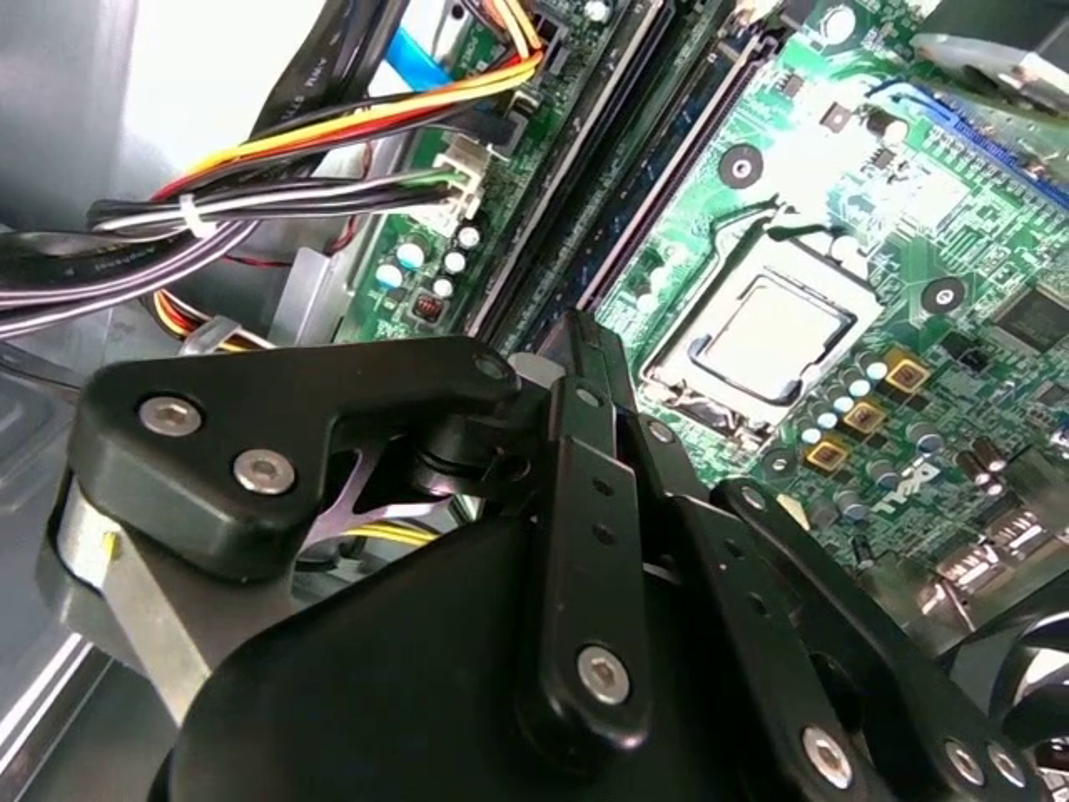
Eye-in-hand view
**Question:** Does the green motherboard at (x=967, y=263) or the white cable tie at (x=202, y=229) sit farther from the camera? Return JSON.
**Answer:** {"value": "green motherboard"}

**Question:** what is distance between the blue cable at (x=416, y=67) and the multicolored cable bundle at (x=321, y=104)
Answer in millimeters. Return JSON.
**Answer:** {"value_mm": 22}

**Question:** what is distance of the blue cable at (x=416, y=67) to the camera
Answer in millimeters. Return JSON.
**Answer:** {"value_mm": 138}

